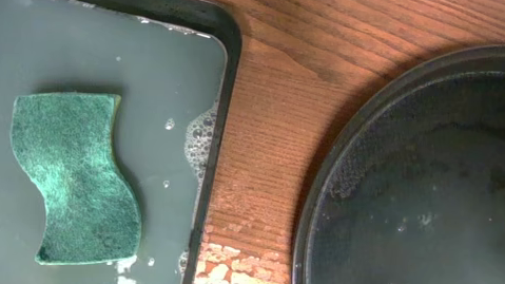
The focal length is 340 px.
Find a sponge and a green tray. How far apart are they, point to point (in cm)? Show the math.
Sponge: pixel (75, 176), depth ≈ 22.2 cm
Green tray: pixel (227, 48), depth ≈ 26.0 cm
Offset across the image ≈ 13.8 cm
Depth offset = 26.0 - 22.2 = 3.8 cm
Distance = √(offset across the image² + depth offset²) = √(13.8² + 3.8²) = 14.3 cm
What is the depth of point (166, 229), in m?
0.26
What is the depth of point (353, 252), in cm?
27.9
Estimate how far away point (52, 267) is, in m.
0.25
